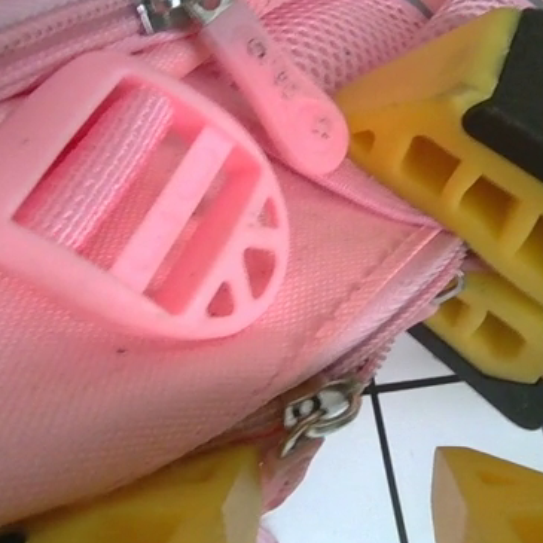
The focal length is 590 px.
1. How far is the zip slider at x=298, y=110 displaced vertically from the end effector's aim, in the end effector frame? In cm, please. Round it. Digits only. Use signs: + is down.
-5
